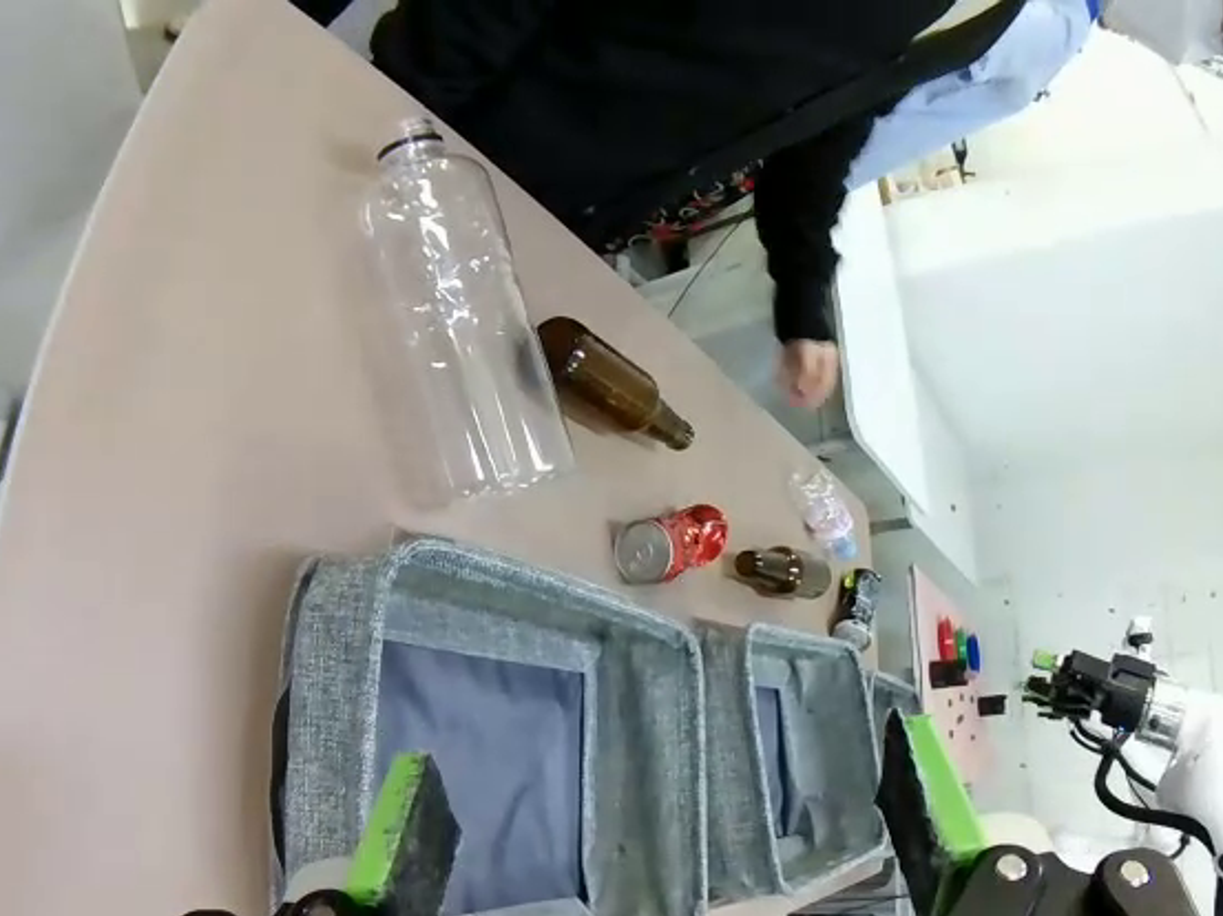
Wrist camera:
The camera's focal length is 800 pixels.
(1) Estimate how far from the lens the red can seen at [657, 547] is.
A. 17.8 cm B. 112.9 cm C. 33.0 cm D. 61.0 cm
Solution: D.
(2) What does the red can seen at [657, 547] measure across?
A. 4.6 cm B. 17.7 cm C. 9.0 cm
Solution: A.
